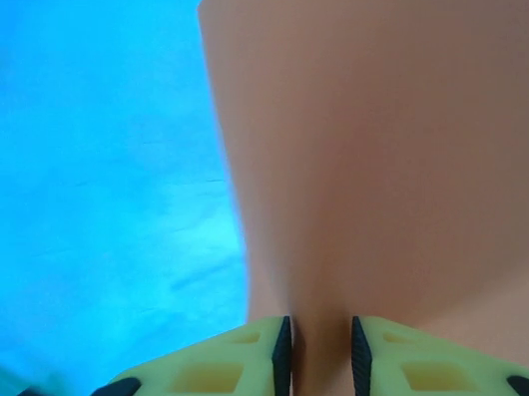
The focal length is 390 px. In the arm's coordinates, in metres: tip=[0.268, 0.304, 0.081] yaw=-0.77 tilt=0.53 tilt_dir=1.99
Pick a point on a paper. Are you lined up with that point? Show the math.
Paper: pixel (429, 112)
Spot straight below the gripper: (384, 262)
Offset right in the picture ≈ 0.010 m
Offset up in the picture ≈ 0.049 m
Picture right, in the arm's axes = (cos(yaw), sin(yaw)) = (cos(-0.77), sin(-0.77)) = (0.718, -0.696)
Picture up, in the arm's axes = (-sin(yaw), cos(yaw)) = (0.696, 0.718)
Move = offset right · picture right + offset up · picture up = 0.010 · (0.718, -0.696) + 0.049 · (0.696, 0.718) = (0.041, 0.028) m
Goal = tip + move = (0.268, 0.304) + (0.041, 0.028) = (0.309, 0.332) m
Length of the move = √(0.041² + 0.028²) = 0.050 m
Lined up (within 0.02 m)? 0.050 ≥ 0.02, so no
